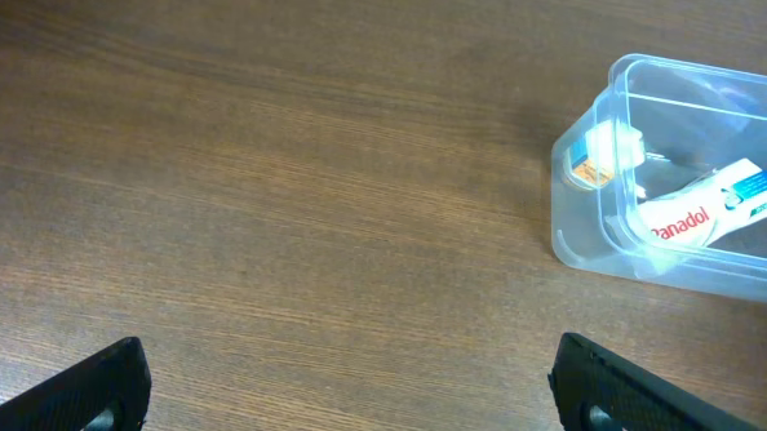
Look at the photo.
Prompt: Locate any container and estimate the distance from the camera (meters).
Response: column 580, row 222, 0.304 metres

